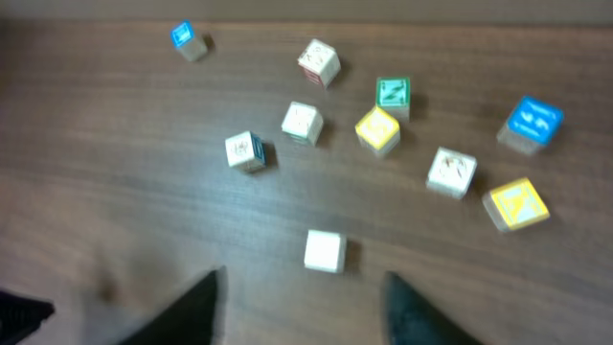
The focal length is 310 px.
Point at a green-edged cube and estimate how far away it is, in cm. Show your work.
Location: (393, 86)
Edge pixels: (393, 78), (393, 115)
Size in the image = 115 - 78 = 37 px
Real size: about 3.5 cm
Depth = focal length * real size / size in the image = 310 * 3.5 / 37 = 29.3 cm
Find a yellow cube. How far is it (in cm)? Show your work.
Location: (377, 127)
Edge pixels: (364, 117), (393, 146)
Size in the image = sqrt((393 - 364)^2 + (146 - 117)^2) = 41 px
Real size: about 4.0 cm
Depth = focal length * real size / size in the image = 310 * 4.0 / 41 = 30.2 cm
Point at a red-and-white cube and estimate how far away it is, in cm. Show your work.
Location: (318, 60)
Edge pixels: (305, 51), (335, 74)
Size in the image = sqrt((335 - 305)^2 + (74 - 51)^2) = 38 px
Real size: about 4.1 cm
Depth = focal length * real size / size in the image = 310 * 4.1 / 38 = 33.4 cm
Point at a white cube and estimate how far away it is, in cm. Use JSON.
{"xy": [454, 166], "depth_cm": 25.6}
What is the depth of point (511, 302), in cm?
24.6
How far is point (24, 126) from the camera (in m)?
0.492
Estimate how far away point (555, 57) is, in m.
0.282
